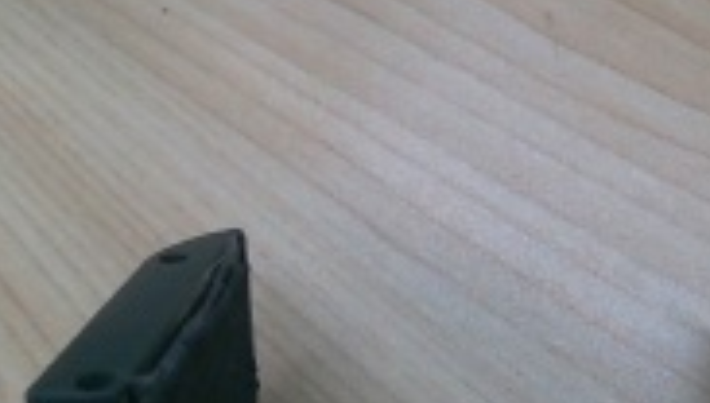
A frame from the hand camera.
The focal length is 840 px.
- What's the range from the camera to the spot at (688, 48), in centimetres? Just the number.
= 13.3
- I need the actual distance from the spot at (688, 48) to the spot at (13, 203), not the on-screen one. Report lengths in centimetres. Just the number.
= 10.7
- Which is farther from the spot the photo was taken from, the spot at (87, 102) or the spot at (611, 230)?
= spot at (87, 102)
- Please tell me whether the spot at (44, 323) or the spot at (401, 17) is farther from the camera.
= spot at (401, 17)
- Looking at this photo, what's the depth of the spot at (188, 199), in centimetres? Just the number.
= 12.5
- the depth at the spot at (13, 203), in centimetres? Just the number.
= 12.8
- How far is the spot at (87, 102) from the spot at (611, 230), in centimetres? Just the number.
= 8.3
